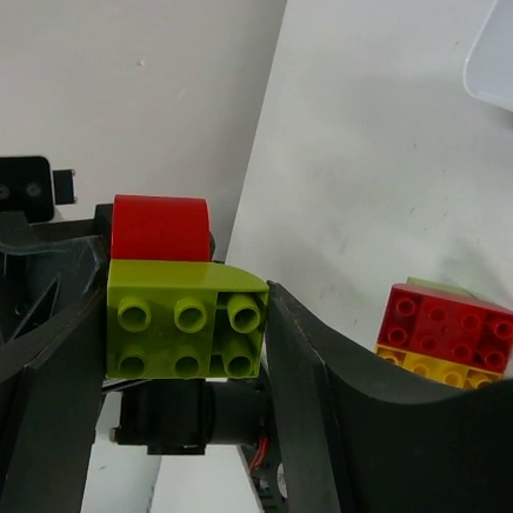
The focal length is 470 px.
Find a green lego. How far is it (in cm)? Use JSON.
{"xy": [185, 319], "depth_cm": 13.0}
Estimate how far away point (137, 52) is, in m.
0.630
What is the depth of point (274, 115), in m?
0.576
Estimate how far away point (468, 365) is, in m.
0.235
